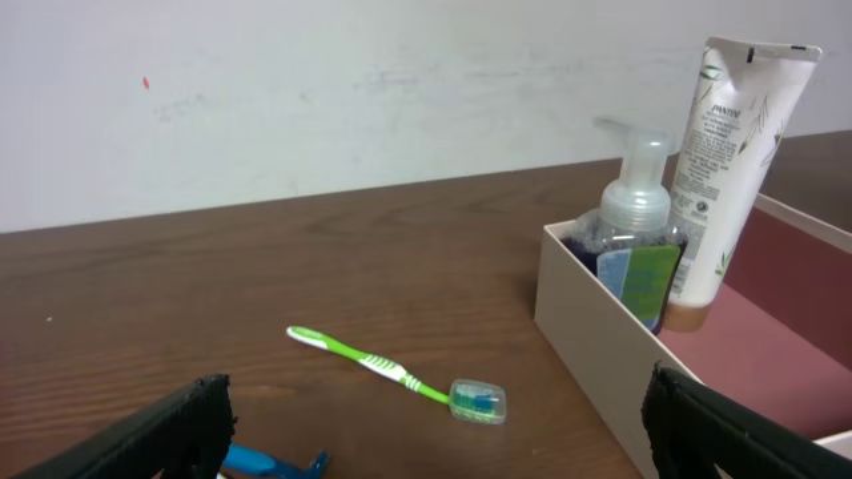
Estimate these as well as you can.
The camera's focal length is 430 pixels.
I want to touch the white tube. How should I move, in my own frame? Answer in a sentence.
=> It's 7.6 inches to the right, 1.9 inches up and 7.9 inches forward.
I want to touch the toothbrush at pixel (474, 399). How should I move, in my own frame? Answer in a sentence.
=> It's 1.2 inches to the right, 5.6 inches down and 5.2 inches forward.
